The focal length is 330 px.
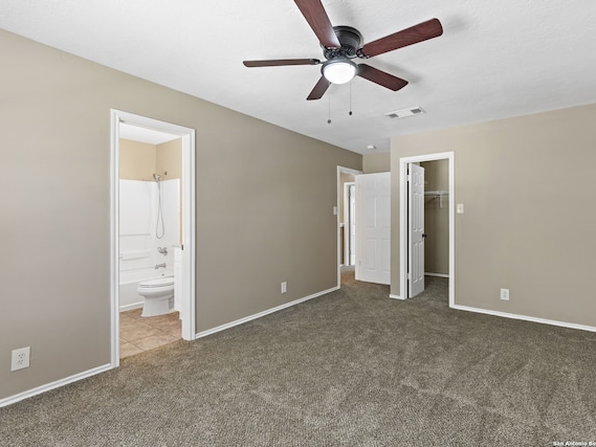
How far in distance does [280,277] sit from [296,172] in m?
1.47

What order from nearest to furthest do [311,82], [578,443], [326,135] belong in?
[578,443] → [311,82] → [326,135]

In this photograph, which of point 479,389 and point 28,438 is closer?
point 28,438

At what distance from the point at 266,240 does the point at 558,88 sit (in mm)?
3353

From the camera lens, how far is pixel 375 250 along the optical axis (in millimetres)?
5936

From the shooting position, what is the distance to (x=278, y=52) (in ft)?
8.00

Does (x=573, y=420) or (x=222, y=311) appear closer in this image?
(x=573, y=420)

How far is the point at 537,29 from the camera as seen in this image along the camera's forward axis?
2.08 metres

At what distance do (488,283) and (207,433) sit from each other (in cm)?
362

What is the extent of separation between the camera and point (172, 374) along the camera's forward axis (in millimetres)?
2598

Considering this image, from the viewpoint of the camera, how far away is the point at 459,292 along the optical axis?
13.9 feet

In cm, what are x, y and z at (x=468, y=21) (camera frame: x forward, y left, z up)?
(201, -105, 124)

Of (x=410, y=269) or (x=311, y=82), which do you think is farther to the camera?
(x=410, y=269)

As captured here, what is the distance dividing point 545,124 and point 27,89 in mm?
4785

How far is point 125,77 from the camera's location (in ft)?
9.17

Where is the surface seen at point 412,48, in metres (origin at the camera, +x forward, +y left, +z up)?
(2.35, -0.82, 1.25)

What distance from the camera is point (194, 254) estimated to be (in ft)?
10.9

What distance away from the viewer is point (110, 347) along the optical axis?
271 cm

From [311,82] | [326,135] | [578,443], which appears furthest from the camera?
[326,135]

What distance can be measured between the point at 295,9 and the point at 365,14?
1.34ft

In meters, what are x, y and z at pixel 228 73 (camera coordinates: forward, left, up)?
(2.78, 0.57, 1.25)

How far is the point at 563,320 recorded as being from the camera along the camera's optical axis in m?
3.56

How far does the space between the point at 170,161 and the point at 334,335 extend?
363cm
